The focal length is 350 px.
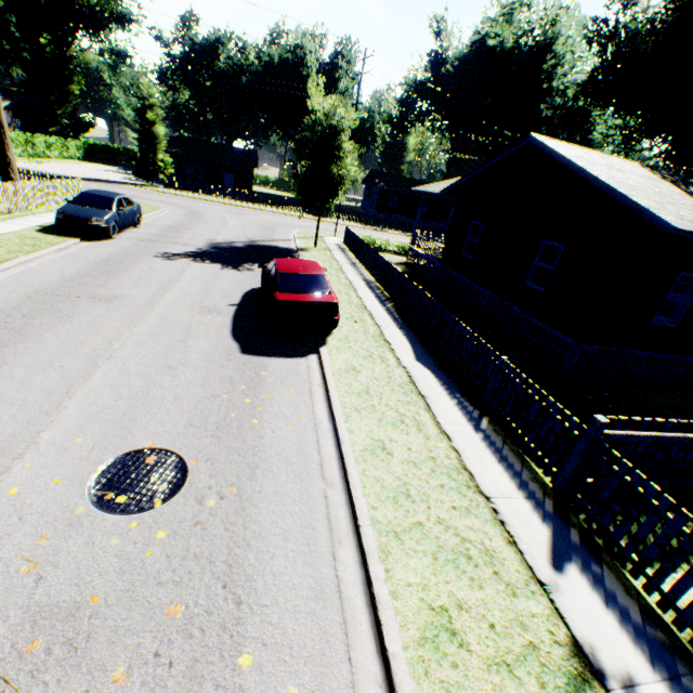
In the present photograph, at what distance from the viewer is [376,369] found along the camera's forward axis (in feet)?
27.7

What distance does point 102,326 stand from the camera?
8.04m

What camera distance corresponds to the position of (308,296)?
8.96 m

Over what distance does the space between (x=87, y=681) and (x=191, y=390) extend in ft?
13.9

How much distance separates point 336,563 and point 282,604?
749mm

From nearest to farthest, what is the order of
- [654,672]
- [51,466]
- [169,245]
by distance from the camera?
[654,672], [51,466], [169,245]

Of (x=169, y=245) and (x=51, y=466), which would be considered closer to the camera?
(x=51, y=466)

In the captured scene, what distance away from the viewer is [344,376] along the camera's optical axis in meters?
7.86

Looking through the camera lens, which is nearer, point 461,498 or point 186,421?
point 461,498

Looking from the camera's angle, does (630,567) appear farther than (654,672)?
Yes

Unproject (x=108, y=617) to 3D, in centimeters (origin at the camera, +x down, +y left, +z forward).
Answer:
(252, 221, 322)

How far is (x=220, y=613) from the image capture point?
11.2 feet

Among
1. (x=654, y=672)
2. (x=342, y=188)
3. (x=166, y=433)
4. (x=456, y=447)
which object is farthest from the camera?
(x=342, y=188)

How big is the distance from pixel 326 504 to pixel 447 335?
6.31 meters

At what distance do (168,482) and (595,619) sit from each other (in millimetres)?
5422

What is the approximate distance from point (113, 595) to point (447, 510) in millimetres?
4050

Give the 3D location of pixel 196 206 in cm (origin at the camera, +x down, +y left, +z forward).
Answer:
(-1165, 1246, 2880)

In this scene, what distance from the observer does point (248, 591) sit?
3.64 metres

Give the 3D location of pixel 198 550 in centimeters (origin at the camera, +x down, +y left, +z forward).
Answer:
(231, 167, 392)

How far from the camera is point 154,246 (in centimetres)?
1517

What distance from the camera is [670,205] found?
9.06m

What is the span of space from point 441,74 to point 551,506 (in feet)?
256

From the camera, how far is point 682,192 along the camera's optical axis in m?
11.0
